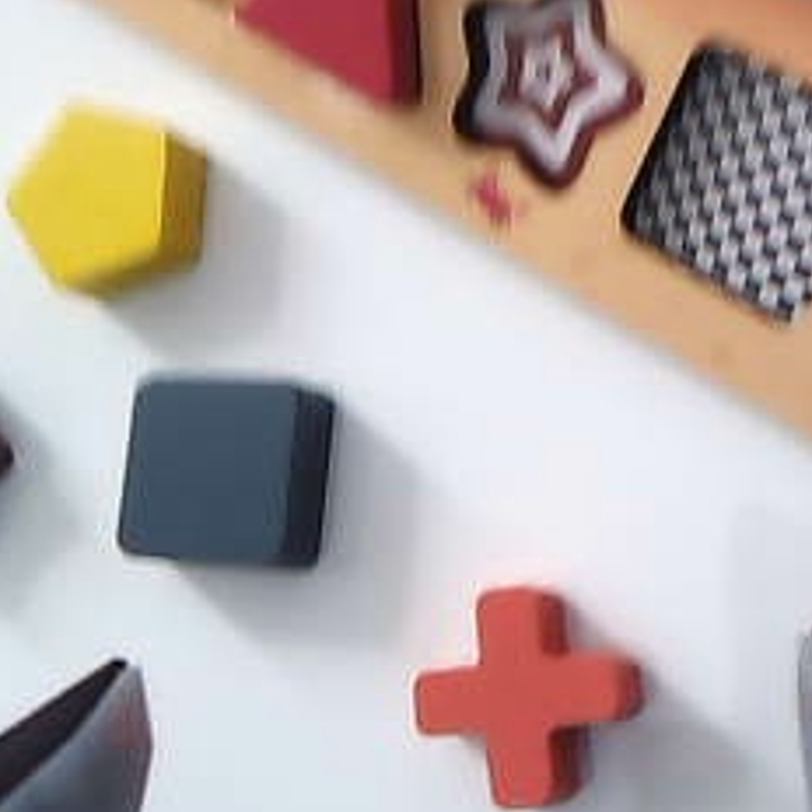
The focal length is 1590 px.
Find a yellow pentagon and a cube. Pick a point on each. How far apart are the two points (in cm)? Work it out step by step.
Yellow pentagon: pixel (110, 201), depth ≈ 27.9 cm
Cube: pixel (229, 463), depth ≈ 26.2 cm
Gap across the image ≈ 5.1 cm
Depth gap = 27.9 - 26.2 = 1.7 cm
Distance = sqrt(gap across the image^2 + depth gap^2) = sqrt(5.1^2 + 1.7^2) = 5.4 cm
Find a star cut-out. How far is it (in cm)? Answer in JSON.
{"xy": [547, 78], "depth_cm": 25.2}
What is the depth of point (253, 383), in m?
0.263
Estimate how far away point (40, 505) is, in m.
0.291
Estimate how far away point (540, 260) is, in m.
0.253
